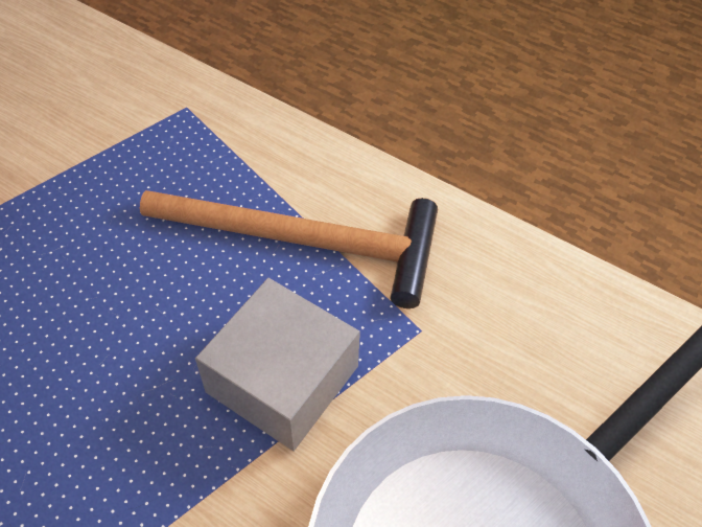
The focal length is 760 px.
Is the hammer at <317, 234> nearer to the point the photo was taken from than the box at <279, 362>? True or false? False
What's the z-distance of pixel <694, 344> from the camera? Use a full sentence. The camera sees pixel <694, 344> at a depth of 588 millimetres.
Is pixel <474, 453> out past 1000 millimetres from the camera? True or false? False
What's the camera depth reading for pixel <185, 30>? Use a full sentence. In camera coordinates, pixel <185, 30> has a depth of 1938 millimetres.
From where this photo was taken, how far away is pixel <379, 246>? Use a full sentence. By my estimate, pixel <379, 246> is 693 millimetres from the camera.
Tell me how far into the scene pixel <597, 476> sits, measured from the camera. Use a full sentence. In camera coordinates, pixel <597, 476> has a depth of 558 millimetres.
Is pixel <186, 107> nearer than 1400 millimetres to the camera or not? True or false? True
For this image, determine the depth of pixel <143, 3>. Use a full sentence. The camera sees pixel <143, 3> at a depth of 2002 millimetres.
